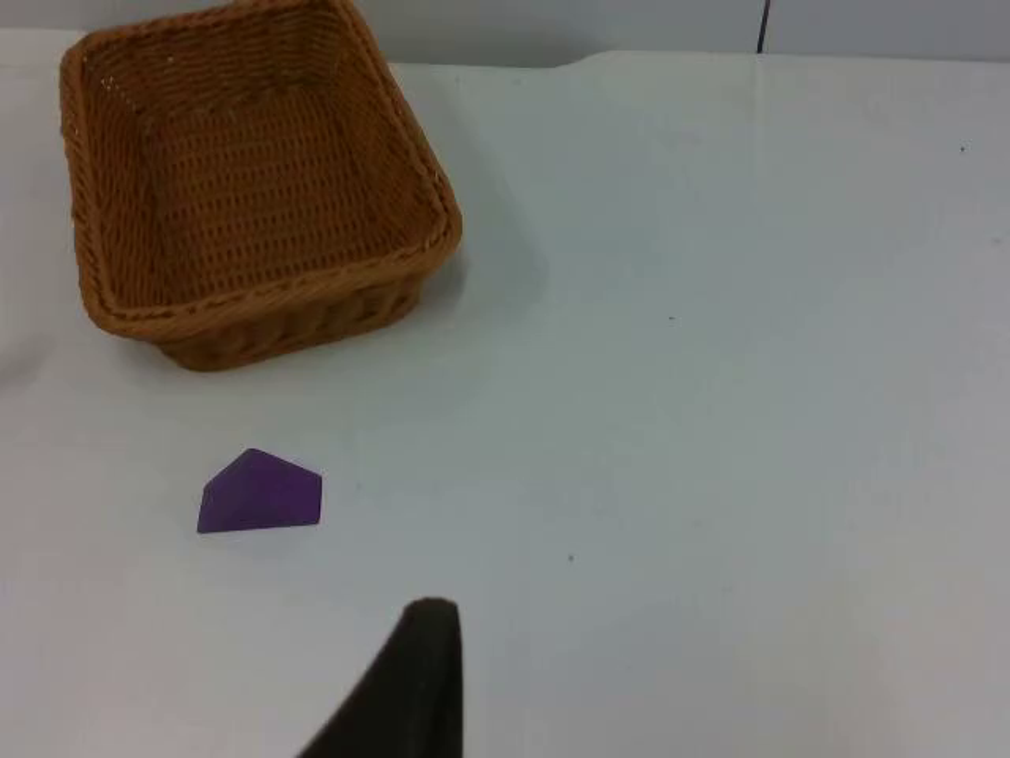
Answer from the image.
**How much jaw opening does the block require?**
5.9 cm.

**In this picture, how far from the camera is the block?**
47.5 cm.

